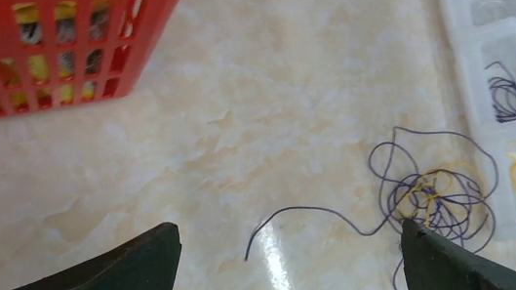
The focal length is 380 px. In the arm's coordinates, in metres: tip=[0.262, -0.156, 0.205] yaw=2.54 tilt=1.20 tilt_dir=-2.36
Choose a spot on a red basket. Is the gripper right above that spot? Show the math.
Red basket: pixel (6, 86)
Spot straight below the gripper: (195, 264)
Offset right in the picture ~ -0.134 m
Offset up in the picture ~ 0.094 m
Picture right, in the arm's axes = (cos(yaw), sin(yaw)) = (cos(2.54), sin(2.54)) = (-0.824, 0.566)
Picture up, in the arm's axes = (-sin(yaw), cos(yaw)) = (-0.566, -0.824)
Move = offset right * picture right + offset up * picture up = -0.134 * (-0.824, 0.566) + 0.094 * (-0.566, -0.824) = (0.057, -0.153) m
Goal = tip + move = (0.262, -0.156) + (0.057, -0.153) = (0.319, -0.309) m
Distance to move = sqrt(0.057**2 + (-0.153)**2) = 0.163 m
Lined up (within 0.02 m)? 0.163 >= 0.02, so no
